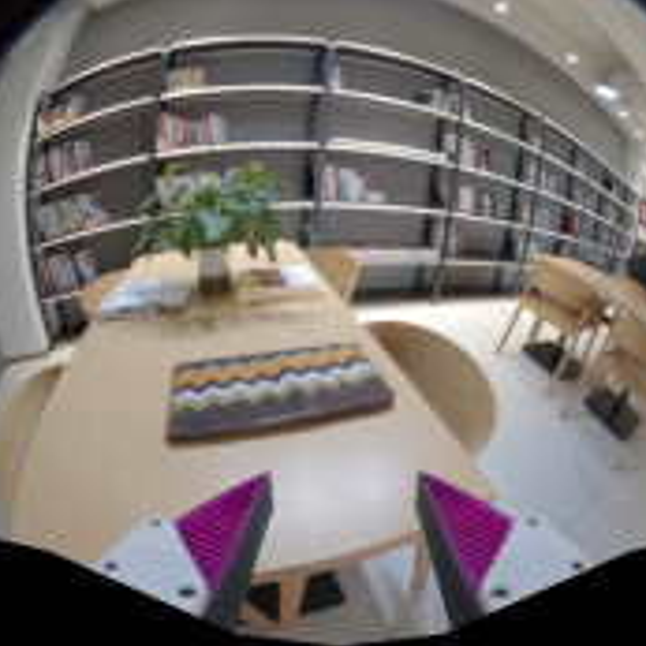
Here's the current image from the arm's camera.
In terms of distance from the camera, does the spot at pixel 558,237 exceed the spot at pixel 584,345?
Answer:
yes
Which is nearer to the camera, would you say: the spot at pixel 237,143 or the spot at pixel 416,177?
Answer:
the spot at pixel 237,143
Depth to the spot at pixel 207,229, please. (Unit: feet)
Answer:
2.1 ft
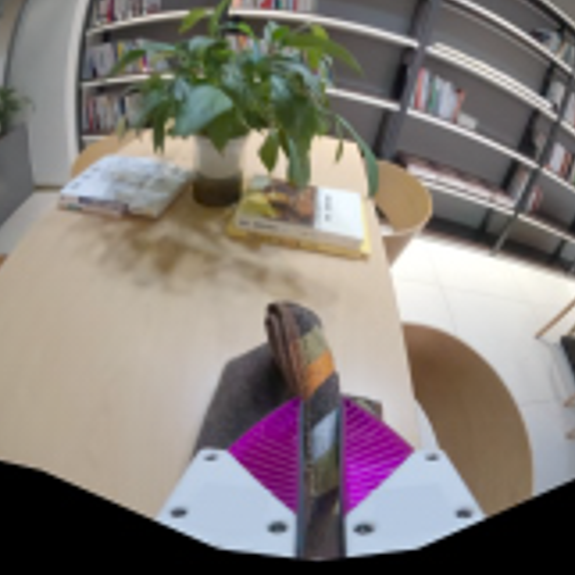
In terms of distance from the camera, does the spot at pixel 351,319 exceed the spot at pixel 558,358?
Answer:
no
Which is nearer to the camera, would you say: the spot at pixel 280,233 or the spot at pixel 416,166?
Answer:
the spot at pixel 280,233
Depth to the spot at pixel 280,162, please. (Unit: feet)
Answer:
2.5 ft
